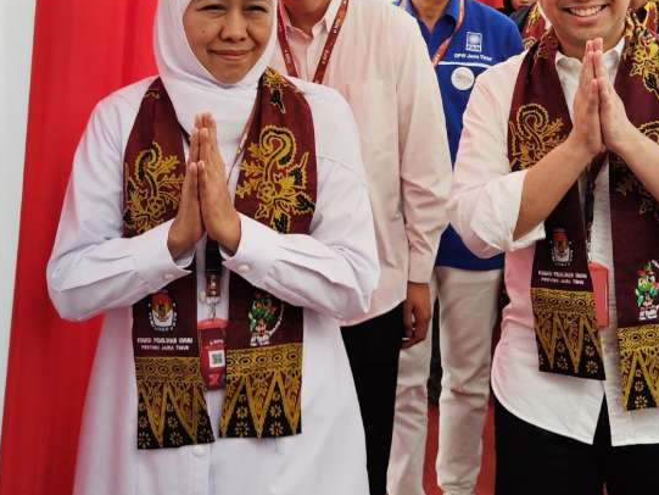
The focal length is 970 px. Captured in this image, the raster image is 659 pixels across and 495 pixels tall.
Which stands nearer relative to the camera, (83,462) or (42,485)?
(83,462)

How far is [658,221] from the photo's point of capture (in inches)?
63.6

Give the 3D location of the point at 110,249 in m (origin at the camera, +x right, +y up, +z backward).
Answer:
(-0.34, 0.00, -1.54)

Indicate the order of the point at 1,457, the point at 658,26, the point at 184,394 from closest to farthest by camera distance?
the point at 184,394 < the point at 1,457 < the point at 658,26

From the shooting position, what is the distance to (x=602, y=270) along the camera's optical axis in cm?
163

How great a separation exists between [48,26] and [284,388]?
86cm

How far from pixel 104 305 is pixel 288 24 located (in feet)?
3.28

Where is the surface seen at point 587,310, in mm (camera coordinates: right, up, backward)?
(436, -106, -1608)

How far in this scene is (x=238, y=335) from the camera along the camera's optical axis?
158 cm

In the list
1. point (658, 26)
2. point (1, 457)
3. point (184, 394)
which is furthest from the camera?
point (658, 26)

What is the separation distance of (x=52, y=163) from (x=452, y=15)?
1589mm

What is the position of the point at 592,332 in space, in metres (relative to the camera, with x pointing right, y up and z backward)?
(0.44, -0.14, -1.60)

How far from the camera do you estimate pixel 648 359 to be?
5.23ft

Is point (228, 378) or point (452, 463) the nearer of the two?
point (228, 378)

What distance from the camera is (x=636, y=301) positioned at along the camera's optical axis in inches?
63.2

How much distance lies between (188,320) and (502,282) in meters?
1.68

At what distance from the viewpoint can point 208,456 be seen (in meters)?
1.56

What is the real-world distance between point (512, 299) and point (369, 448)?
68 centimetres

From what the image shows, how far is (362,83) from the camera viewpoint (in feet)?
7.44

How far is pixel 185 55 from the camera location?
164 centimetres

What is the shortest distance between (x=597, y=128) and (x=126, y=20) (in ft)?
3.46

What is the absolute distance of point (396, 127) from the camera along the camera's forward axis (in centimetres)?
230

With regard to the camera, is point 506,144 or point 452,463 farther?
point 452,463
